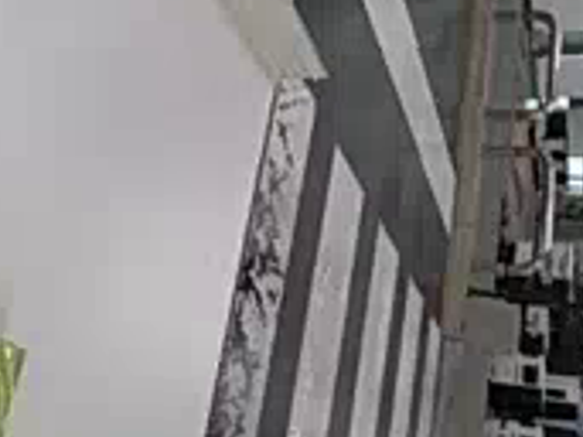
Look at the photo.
Give the range difference of pixel (523, 199) relative to pixel (219, 390).
8.21 m.

How far into the scene is pixel (294, 141), counting from the camera?
2.92 m.

Pixel (219, 390) to pixel (479, 199), how far?
5.47 m.

Given pixel (393, 5) and pixel (479, 199), return the one closer to the camera.
Pixel (393, 5).

At what distance from the camera does pixel (257, 326) appear?
2.65 m.

Guess how far pixel (455, 220) is from the lens.
6.83 m.

